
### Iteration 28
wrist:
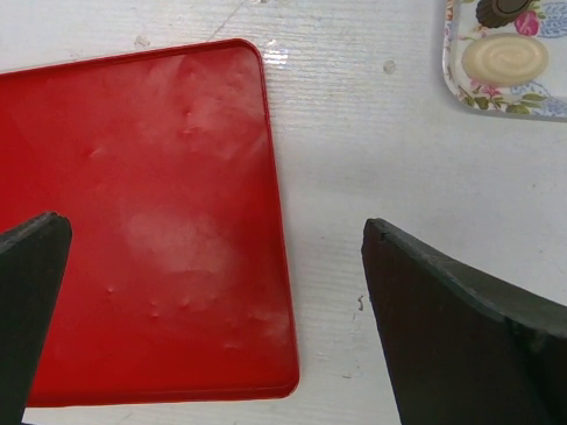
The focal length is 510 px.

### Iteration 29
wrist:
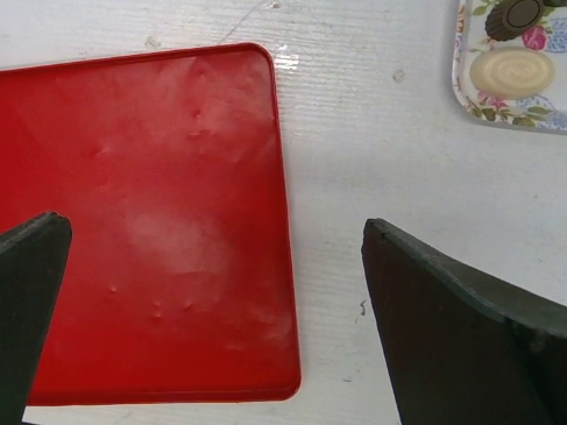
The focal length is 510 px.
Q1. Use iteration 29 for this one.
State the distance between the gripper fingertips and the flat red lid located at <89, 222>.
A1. 17.0 centimeters

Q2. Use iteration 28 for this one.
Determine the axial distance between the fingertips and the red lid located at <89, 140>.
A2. 11.8 centimeters

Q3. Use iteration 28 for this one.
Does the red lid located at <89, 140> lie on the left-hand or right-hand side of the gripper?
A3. left

